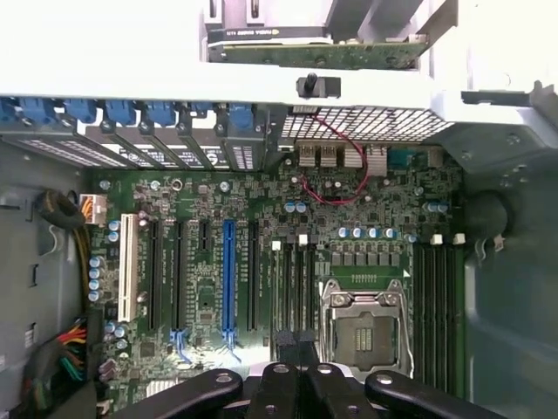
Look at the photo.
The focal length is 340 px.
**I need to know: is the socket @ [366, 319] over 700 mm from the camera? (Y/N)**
N.

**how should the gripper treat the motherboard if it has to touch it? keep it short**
Gently, with power off and static protection

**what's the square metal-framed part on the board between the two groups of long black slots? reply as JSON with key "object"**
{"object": "CPU socket"}

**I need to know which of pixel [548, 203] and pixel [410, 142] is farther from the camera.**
Pixel [410, 142].

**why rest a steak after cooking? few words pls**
So it keeps its juices when cut

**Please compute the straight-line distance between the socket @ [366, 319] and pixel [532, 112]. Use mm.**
194 mm.

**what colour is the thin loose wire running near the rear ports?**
Red

